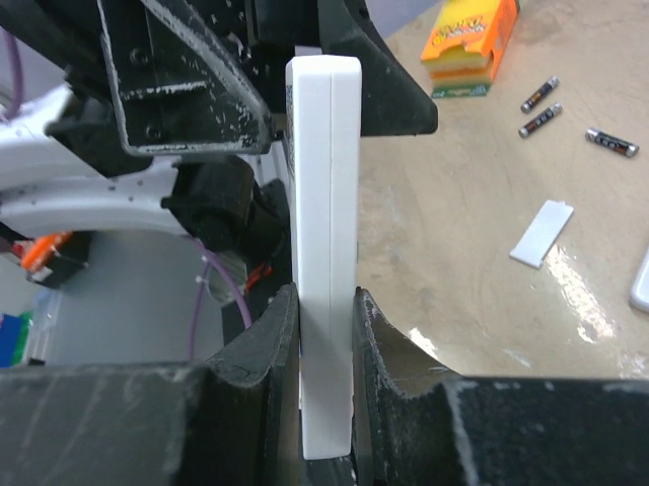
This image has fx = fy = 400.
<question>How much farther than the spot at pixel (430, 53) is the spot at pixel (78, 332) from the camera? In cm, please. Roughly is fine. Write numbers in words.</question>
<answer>Twenty centimetres</answer>
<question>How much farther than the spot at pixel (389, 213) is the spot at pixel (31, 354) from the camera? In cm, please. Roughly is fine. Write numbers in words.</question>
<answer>Twenty-six centimetres</answer>
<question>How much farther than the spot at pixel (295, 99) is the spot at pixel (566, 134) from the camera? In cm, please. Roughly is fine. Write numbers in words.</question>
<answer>Twenty-six centimetres</answer>
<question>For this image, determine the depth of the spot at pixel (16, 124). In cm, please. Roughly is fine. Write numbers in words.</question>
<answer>Thirty-one centimetres</answer>
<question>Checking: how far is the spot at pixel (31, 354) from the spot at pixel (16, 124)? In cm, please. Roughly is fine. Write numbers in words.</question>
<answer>Fifty-five centimetres</answer>
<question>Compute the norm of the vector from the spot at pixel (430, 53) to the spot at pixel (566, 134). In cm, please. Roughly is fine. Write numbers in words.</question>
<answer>Seventeen centimetres</answer>
